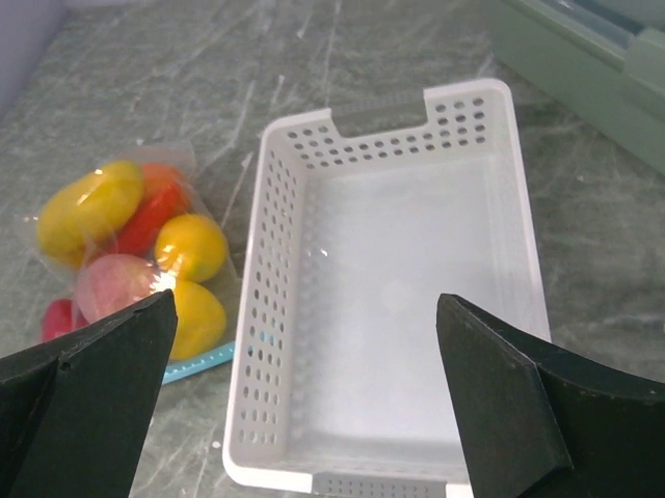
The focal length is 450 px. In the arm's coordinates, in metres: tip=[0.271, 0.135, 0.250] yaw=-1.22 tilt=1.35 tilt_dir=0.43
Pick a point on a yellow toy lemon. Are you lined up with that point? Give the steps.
Yellow toy lemon: at (191, 243)
Spot straight below the gripper: (421, 400)
Offset right in the image ≈ -0.184 m
Offset up in the image ≈ 0.137 m
Image right, in the arm's axes = (cos(yaw), sin(yaw)) = (cos(-1.22), sin(-1.22)) = (0.344, -0.939)
Image up, in the arm's axes = (-sin(yaw), cos(yaw)) = (0.939, 0.344)
Move = offset right · image right + offset up · image up = -0.184 · (0.344, -0.939) + 0.137 · (0.939, 0.344) = (0.065, 0.220) m
New position = tip + move = (0.271, 0.135) + (0.065, 0.220) = (0.336, 0.355) m
Length of the move = √(0.065² + 0.220²) = 0.229 m
Lined up (within 0.02 m)? 0.229 ≥ 0.02, so no
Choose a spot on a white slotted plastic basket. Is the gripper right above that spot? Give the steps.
White slotted plastic basket: at (391, 210)
Spot straight below the gripper: (421, 400)
Offset right in the image ≈ -0.012 m
Offset up in the image ≈ 0.173 m
Image right, in the arm's axes = (cos(yaw), sin(yaw)) = (cos(-1.22), sin(-1.22)) = (0.344, -0.939)
Image up, in the arm's axes = (-sin(yaw), cos(yaw)) = (0.939, 0.344)
Move = offset right · image right + offset up · image up = -0.012 · (0.344, -0.939) + 0.173 · (0.939, 0.344) = (0.158, 0.071) m
New position = tip + move = (0.271, 0.135) + (0.158, 0.071) = (0.429, 0.206) m
Length of the move = √(0.158² + 0.071²) = 0.173 m
Lined up (within 0.02 m)? 0.173 ≥ 0.02, so no
